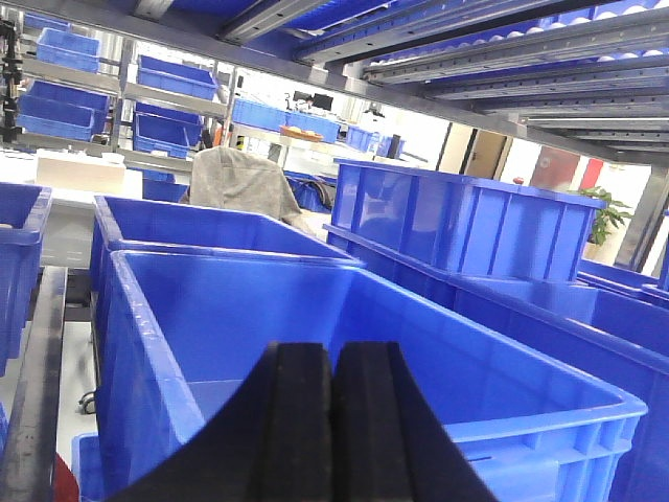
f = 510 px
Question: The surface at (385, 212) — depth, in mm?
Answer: The camera is 948 millimeters from the surface at (385, 212).

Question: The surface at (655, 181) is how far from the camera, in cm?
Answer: 130.3 centimeters, roughly.

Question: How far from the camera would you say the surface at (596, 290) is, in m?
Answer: It's 0.902 meters away.

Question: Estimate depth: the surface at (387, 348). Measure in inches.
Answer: Depth: 4.4 inches.

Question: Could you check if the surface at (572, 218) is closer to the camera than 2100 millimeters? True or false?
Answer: True.

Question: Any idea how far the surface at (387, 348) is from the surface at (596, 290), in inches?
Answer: Just about 36.1 inches.

